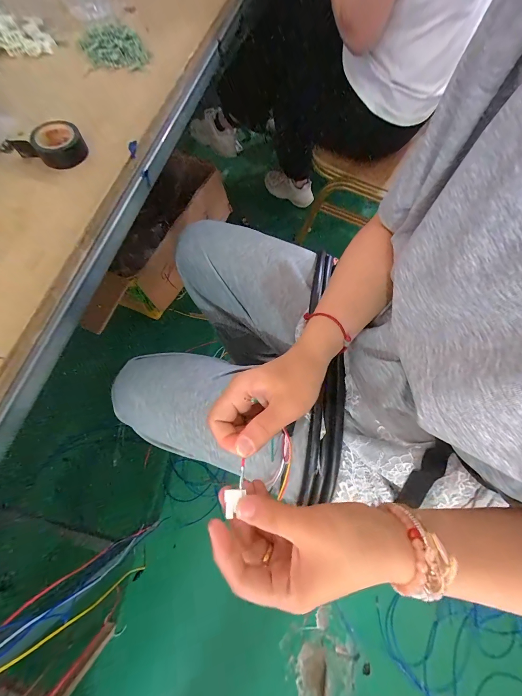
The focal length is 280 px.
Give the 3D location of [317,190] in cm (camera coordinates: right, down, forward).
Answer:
(23.6, -65.7, 119.0)

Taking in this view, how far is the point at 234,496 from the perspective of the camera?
0.688ft

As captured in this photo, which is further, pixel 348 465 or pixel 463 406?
pixel 348 465

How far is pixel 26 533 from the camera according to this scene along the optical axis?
2.155 feet

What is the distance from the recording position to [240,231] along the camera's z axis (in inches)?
18.92

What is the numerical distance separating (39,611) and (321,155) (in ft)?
4.255

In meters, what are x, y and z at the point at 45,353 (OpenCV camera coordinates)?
(-0.190, 0.005, 0.251)

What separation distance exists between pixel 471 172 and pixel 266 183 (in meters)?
1.206

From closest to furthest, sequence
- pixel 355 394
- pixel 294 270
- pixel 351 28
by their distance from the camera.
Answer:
pixel 355 394 → pixel 294 270 → pixel 351 28

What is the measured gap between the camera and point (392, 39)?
0.523m

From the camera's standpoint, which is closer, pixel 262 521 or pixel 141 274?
pixel 262 521

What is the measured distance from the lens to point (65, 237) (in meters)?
0.268

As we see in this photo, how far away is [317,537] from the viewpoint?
18.6cm

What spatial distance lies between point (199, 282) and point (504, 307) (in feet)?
1.368

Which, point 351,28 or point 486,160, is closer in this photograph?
point 486,160

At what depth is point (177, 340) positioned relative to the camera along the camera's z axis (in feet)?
3.388

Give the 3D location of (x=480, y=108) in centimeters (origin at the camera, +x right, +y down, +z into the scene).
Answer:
(14.2, -15.5, 18.4)

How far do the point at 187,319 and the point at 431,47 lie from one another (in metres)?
0.898

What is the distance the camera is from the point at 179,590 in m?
0.800

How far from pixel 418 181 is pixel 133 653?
1.138 meters

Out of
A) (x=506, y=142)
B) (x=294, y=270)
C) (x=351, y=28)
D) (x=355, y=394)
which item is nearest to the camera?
(x=506, y=142)

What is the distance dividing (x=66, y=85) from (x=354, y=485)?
625 millimetres

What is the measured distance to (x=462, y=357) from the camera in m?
0.201
